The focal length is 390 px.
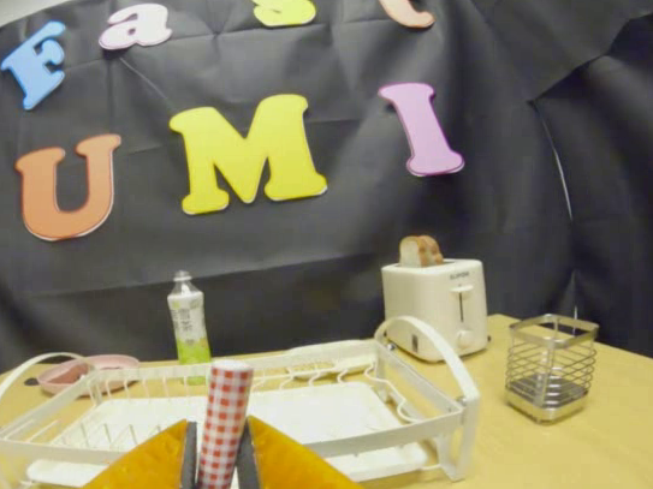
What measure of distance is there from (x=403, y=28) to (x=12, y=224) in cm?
126.7

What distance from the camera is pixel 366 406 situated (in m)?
0.41

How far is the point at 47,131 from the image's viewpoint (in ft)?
2.56

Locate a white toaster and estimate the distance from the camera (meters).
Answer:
(435, 303), 0.561 meters

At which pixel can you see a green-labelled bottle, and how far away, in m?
[189, 316], 0.575 m

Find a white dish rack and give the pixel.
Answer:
[398,393]

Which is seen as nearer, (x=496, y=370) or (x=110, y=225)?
(x=496, y=370)

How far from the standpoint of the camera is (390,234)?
89.3 centimetres

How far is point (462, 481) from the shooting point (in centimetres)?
24.6

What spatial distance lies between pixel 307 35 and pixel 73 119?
681 mm

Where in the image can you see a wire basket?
[552,367]

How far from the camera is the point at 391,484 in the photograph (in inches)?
10.12

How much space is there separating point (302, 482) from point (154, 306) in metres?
0.79

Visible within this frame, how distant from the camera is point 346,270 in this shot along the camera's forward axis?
864mm

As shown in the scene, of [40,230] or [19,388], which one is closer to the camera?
[19,388]

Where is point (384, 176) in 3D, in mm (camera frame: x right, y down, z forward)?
(143, -185, 907)

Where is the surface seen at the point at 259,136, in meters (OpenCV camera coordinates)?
(-0.145, -0.293, 0.871)

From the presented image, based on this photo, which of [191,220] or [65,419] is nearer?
[65,419]

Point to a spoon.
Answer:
[223,430]

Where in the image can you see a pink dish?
[117,365]

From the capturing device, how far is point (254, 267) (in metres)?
0.83

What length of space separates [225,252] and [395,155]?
0.49 metres

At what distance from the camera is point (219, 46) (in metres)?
0.88
